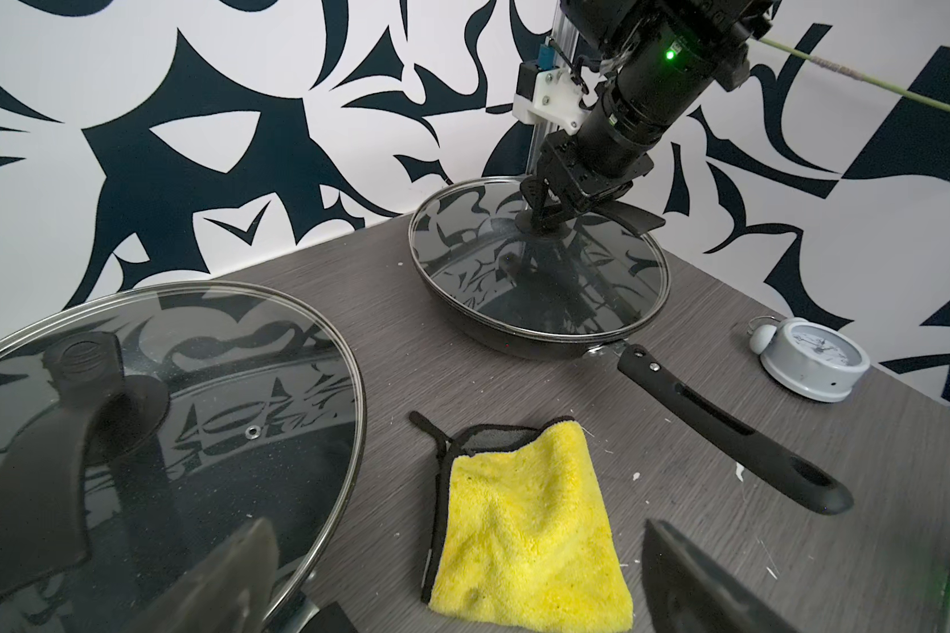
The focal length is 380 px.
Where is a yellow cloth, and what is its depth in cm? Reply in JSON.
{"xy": [528, 563], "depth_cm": 26.4}
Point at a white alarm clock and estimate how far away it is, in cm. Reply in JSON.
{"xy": [813, 359], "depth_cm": 41.6}
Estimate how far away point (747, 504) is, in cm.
35.2
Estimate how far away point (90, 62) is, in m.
0.36
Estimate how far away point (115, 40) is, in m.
0.37
